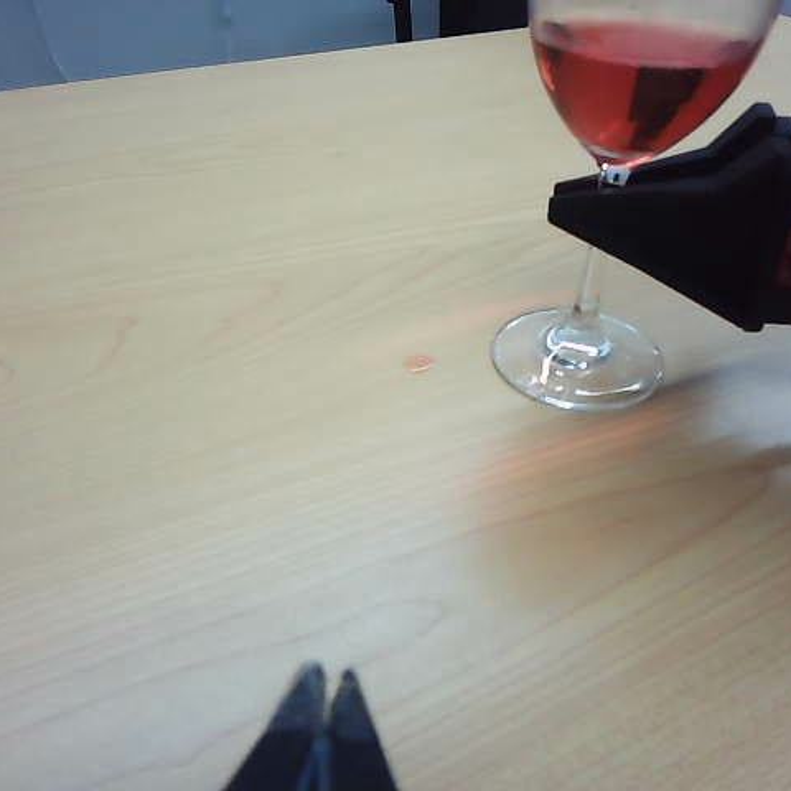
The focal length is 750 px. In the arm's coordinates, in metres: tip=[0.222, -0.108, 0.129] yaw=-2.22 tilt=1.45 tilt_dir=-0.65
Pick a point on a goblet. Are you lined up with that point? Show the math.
Goblet: at (579, 350)
Where the gripper would land, going straight down: below the picture
Error right in the picture ≈ 0.084 m
Error up in the picture ≈ 0.231 m
Picture right, in the arm's axes = (cos(yaw), sin(yaw)) = (cos(-2.22), sin(-2.22)) = (-0.605, -0.797)
Picture up, in the arm's axes = (-sin(yaw), cos(yaw)) = (0.797, -0.605)
Move = error right × picture right + error up × picture up = 0.084 × (-0.605, -0.797) + 0.231 × (0.797, -0.605) = (0.133, -0.207) m
New position = tip + move = (0.222, -0.108) + (0.133, -0.207) = (0.355, -0.315) m
Length of the move = √(0.133² + (-0.207)²) = 0.246 m
Lined up (within 0.02 m)? 0.246 ≥ 0.02, so no
